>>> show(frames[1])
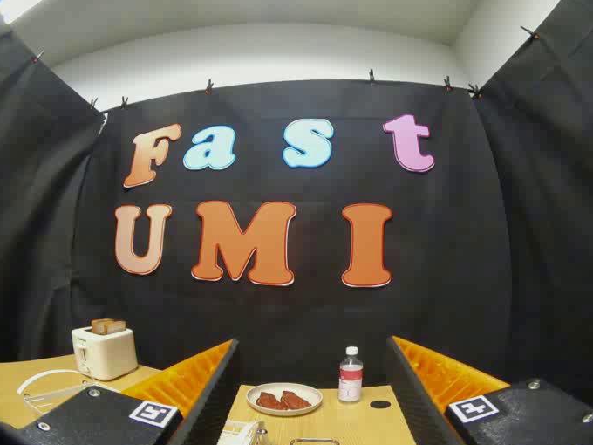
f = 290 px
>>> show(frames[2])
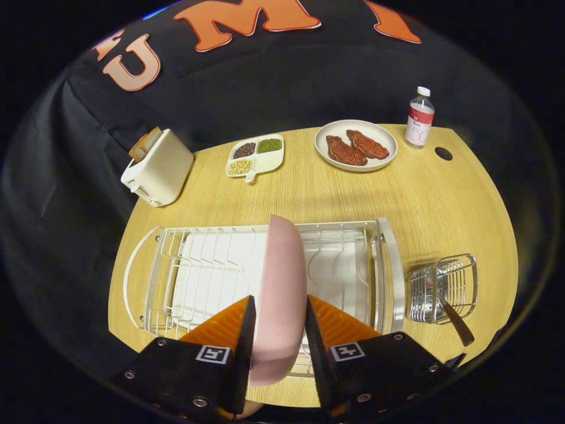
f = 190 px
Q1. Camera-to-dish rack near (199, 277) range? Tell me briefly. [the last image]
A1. Somewhere near 321 mm.

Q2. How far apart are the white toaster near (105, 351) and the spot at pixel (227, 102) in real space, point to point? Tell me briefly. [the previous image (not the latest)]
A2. Estimated: 1124 mm.

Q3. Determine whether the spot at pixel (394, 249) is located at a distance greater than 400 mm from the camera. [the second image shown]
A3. no

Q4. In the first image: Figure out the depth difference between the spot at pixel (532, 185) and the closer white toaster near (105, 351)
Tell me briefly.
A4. About 148 mm further away.

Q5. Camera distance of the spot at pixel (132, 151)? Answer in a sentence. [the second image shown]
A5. The camera is 357 mm from the spot at pixel (132, 151).

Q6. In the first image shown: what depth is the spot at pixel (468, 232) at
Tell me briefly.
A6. Approximately 797 mm.

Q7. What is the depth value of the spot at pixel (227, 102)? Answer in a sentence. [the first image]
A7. It's roughly 1095 mm from the lens.

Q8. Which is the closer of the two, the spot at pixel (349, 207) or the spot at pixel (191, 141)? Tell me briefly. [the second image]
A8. The spot at pixel (349, 207), by the look of it.

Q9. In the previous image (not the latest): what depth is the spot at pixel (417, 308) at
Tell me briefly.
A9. 769 mm.

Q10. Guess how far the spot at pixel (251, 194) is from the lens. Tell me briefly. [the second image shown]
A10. Looks like 410 mm.

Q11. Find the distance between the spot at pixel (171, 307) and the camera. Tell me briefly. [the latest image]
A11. Looks like 299 mm.

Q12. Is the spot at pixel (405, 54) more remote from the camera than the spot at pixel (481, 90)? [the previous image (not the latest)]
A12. yes

